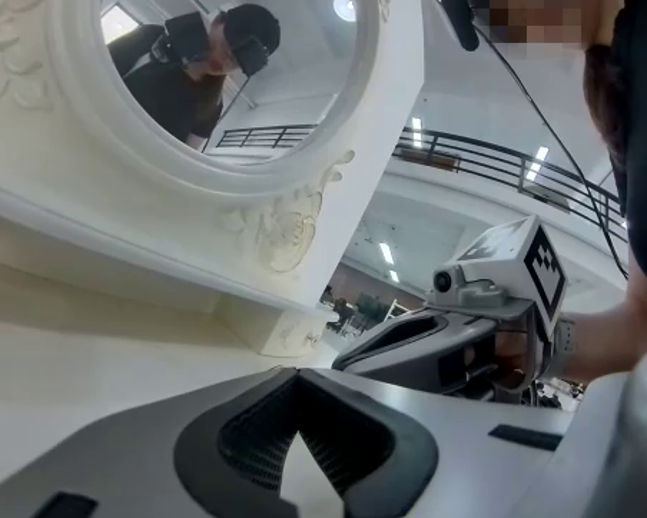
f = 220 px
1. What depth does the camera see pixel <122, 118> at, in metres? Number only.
0.121
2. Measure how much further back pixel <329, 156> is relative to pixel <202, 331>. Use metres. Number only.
0.156
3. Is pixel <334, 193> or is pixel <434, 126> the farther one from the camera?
pixel <434, 126>
